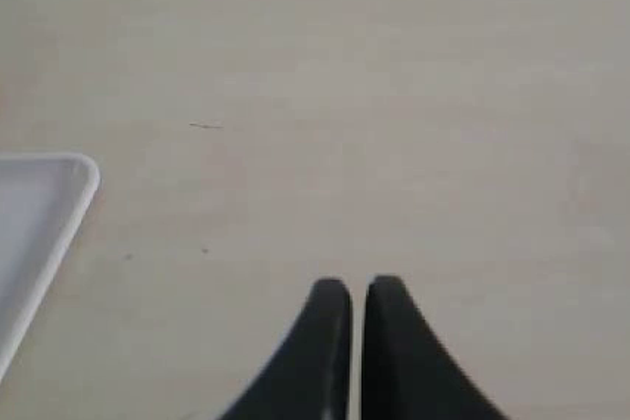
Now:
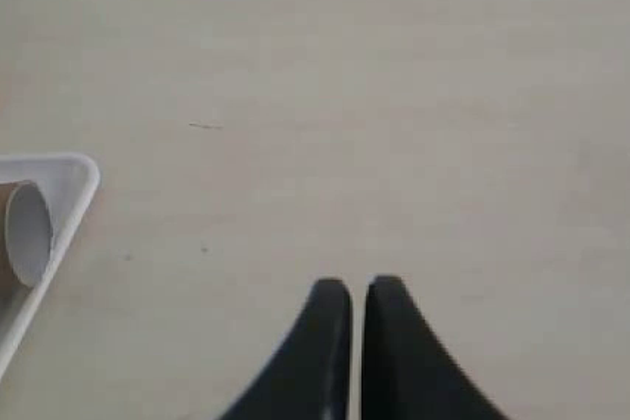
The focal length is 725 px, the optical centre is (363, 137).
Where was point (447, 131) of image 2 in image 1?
[447, 131]
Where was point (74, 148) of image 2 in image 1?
[74, 148]
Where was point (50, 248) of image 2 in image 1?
[50, 248]
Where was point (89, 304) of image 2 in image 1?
[88, 304]
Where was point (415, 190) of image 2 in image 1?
[414, 190]
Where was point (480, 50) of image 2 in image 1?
[480, 50]
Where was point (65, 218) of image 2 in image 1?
[65, 219]
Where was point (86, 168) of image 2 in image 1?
[86, 168]
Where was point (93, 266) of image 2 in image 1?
[93, 266]
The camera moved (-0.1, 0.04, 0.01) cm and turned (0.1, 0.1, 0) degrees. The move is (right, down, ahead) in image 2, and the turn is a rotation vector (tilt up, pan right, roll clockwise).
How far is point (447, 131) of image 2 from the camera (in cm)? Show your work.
Same point in image 1: (447, 131)
Lens distortion: small
Without the rotation = (447, 131) rotated by (-0.1, -0.1, 0) degrees = (446, 132)
Disparity in x = 446 - 447 = -1 px, too small to triangulate
Depth ≈ 44.3 cm
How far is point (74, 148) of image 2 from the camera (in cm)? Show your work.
Same point in image 1: (74, 148)
Lens distortion: small
Without the rotation = (74, 148) rotated by (-0.1, -0.1, 0) degrees = (73, 149)
Disparity in x = 73 - 74 = -1 px, too small to triangulate
Depth ≈ 46.0 cm
